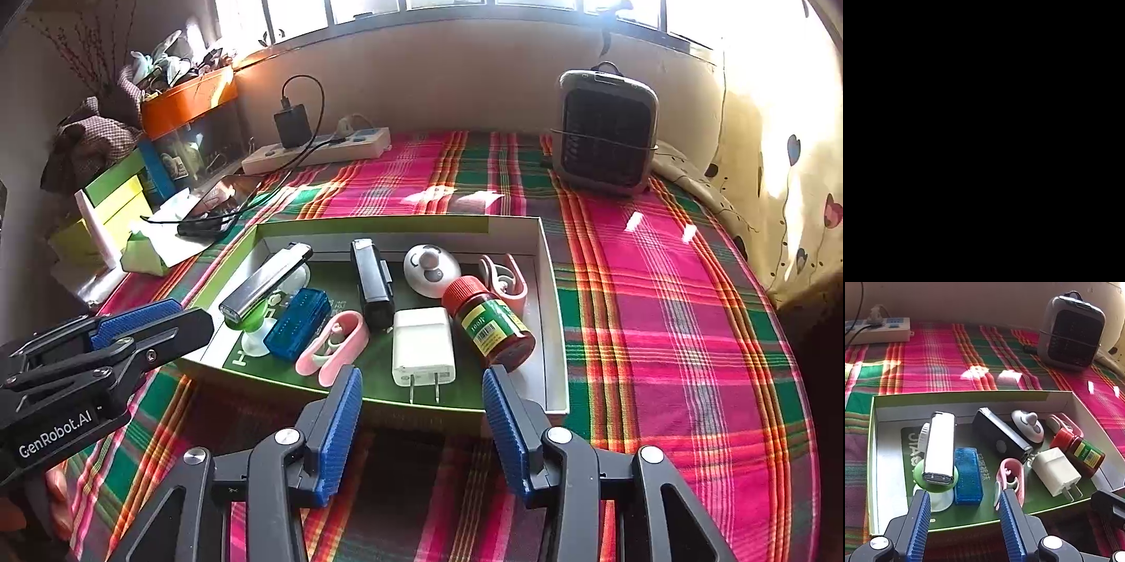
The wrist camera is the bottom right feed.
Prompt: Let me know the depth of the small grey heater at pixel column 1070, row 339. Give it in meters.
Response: 0.376

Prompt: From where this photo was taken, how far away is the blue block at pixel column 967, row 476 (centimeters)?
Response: 19.8

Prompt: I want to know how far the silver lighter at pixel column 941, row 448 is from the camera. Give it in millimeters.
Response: 182

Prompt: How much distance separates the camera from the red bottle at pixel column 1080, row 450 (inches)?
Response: 8.7

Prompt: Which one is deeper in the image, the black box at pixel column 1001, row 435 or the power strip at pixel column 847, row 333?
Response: power strip

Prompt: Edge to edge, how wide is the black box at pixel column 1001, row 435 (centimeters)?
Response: 2.7

